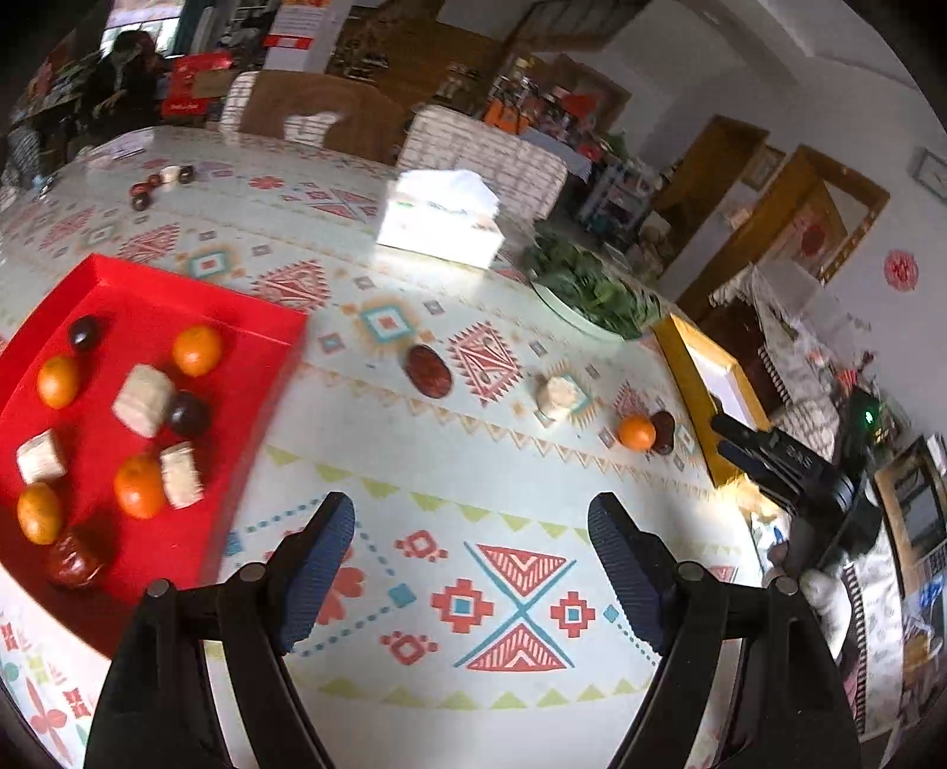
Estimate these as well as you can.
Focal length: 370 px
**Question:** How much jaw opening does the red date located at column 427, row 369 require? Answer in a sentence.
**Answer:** The real-world width of the red date located at column 427, row 369 is close to 2.8 cm.

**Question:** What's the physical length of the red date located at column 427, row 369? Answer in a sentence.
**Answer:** At its longest, the red date located at column 427, row 369 measures roughly 4.6 cm.

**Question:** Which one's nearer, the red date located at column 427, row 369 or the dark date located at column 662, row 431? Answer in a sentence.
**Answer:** From the camera's viewpoint, the closer of the red date located at column 427, row 369 and the dark date located at column 662, row 431 is the red date.

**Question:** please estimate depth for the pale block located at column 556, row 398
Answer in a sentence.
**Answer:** The pale block located at column 556, row 398 sits 30.0 cm from the camera.

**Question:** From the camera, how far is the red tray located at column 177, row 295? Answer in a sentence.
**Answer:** The red tray located at column 177, row 295 sits 20.1 cm from the camera.

